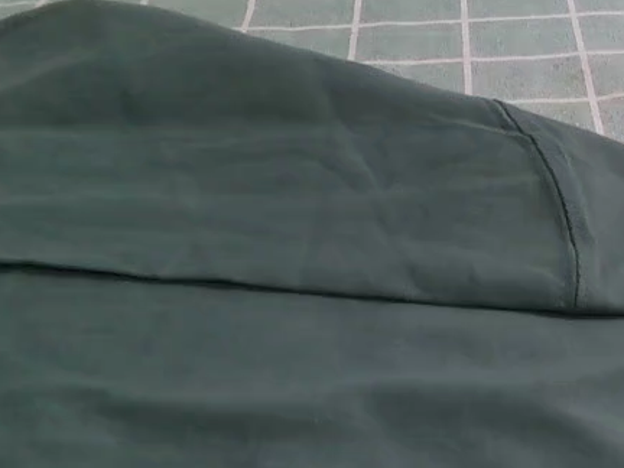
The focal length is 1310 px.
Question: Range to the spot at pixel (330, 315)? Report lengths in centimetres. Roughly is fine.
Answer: About 40 cm

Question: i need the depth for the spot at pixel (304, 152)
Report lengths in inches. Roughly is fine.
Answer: About 19 in

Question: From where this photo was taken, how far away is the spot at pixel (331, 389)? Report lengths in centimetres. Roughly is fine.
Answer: About 37 cm

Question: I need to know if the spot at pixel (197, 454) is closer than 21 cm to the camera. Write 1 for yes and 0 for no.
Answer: 0

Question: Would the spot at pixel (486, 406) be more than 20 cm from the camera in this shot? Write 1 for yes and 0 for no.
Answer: 1

